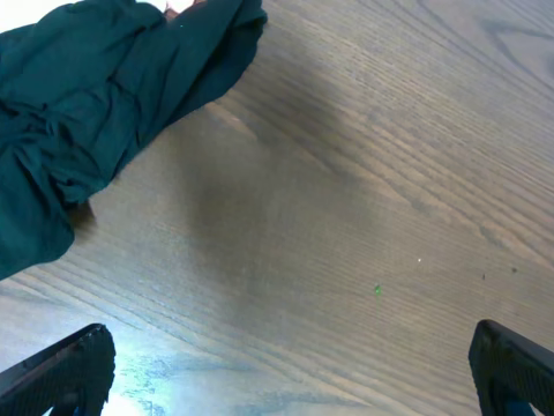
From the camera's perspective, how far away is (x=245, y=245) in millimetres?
316

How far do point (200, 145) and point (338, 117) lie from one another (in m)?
0.135

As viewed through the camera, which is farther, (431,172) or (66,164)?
(431,172)

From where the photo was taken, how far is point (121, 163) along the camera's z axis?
0.292 meters

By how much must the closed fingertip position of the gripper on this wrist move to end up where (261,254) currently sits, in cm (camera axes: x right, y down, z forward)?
(-1.4, 0.6, 22.2)

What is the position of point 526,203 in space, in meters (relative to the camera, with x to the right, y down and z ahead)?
(0.268, -0.004, 0.393)

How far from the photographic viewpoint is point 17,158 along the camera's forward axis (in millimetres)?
232

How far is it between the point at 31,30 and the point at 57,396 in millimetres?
275

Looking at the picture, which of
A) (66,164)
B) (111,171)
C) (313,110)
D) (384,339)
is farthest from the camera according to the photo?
(313,110)

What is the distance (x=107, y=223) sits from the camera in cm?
29.4

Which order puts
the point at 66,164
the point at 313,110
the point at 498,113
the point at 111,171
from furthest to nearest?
the point at 498,113 > the point at 313,110 > the point at 111,171 > the point at 66,164

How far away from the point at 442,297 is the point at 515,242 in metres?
0.107

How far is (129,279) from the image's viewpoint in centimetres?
29.0

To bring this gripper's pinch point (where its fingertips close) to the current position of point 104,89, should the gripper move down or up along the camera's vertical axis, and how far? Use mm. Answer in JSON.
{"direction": "up", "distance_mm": 117}

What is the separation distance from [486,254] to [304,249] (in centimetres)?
19.1

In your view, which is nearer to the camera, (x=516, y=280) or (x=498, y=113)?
(x=516, y=280)

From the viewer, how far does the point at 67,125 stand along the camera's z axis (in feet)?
0.846

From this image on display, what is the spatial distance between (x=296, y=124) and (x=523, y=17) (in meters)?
0.337

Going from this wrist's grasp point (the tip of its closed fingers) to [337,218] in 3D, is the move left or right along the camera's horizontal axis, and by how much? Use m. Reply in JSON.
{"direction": "right", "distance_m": 0.054}

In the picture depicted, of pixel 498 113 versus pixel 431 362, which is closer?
pixel 431 362

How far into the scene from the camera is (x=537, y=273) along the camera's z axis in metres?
0.379

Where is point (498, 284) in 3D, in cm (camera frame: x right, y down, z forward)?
(21.9, 7.6, 36.5)

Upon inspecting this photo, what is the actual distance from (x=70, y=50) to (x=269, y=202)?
7.25 inches

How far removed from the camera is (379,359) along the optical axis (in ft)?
1.059

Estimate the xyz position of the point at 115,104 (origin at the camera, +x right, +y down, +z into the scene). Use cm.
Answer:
(-11.5, -7.4, 27.0)

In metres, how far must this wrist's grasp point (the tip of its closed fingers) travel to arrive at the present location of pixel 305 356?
0.233

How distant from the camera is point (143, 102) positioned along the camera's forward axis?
0.917 feet
